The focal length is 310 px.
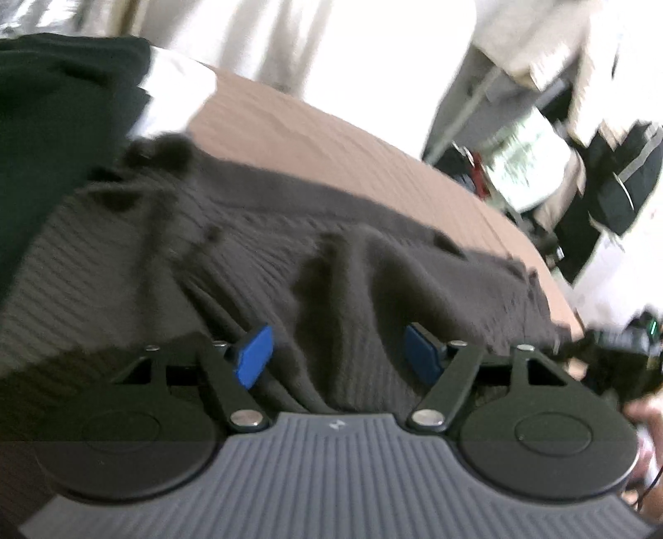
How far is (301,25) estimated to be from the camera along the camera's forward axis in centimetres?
56.4

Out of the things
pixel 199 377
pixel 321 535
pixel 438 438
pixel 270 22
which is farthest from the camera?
pixel 270 22

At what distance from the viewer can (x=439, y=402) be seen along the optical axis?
6.9cm

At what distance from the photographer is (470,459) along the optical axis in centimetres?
4.9

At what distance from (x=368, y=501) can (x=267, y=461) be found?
2.2cm

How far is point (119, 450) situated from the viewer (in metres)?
0.046

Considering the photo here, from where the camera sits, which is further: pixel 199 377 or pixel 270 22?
pixel 270 22

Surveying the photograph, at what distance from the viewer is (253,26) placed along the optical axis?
0.572m

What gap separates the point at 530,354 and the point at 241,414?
3.53 inches

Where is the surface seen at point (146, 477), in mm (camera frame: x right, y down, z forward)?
(-36, 40, 41)

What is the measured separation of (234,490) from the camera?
44 millimetres

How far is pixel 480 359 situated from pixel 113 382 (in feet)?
0.369

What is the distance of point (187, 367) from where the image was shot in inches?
3.37

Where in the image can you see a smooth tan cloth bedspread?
(332, 145)

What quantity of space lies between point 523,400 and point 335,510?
53mm

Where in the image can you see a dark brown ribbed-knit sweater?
(257, 265)

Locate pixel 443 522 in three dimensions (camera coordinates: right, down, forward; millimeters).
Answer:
(19, 42, 37)

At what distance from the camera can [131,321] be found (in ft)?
0.482

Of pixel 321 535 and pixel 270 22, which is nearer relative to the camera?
pixel 321 535
